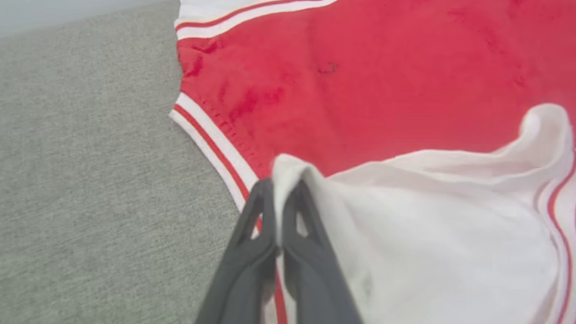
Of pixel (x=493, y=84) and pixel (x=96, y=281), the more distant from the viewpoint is pixel (x=493, y=84).
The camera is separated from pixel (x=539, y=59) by 23.8 cm.
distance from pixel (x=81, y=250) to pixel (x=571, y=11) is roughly 35.6 cm
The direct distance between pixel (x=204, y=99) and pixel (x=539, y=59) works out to 21.7 cm.
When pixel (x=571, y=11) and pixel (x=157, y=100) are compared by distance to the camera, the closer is pixel (x=157, y=100).
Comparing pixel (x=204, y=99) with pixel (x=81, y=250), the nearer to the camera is pixel (x=81, y=250).
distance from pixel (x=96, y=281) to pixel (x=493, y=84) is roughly 23.7 cm
